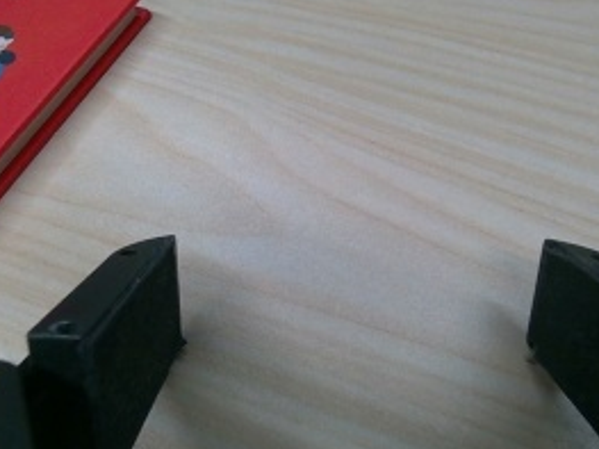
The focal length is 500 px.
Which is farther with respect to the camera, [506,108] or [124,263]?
[506,108]

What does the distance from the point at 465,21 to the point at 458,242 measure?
8.0cm

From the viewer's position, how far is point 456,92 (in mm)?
139

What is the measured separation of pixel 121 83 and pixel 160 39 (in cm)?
2.0

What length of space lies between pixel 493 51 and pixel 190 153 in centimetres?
9.5

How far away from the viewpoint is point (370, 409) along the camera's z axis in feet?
0.316

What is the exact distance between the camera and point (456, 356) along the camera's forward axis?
101 millimetres

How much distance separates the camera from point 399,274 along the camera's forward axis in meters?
0.111

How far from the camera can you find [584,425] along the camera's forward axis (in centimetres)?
9.4

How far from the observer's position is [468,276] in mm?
110

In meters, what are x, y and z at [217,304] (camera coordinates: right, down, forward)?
(-0.018, 0.017, 0.108)

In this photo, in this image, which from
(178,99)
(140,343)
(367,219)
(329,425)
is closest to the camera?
(140,343)

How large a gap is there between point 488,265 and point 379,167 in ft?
0.118

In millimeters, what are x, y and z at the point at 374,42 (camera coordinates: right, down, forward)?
(23, -55, 150)

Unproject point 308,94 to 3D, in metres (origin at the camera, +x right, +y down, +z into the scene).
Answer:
(0.003, -0.036, 0.139)

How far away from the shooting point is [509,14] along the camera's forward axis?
0.156 m

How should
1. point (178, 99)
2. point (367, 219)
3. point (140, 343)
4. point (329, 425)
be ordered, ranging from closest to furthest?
point (140, 343)
point (329, 425)
point (367, 219)
point (178, 99)

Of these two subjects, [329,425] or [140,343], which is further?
[329,425]

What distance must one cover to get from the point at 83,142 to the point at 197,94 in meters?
0.033

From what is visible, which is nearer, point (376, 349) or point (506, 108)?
point (376, 349)

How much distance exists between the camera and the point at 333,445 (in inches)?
3.66

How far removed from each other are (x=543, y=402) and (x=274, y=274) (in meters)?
0.061

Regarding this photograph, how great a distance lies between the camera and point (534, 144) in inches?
5.10
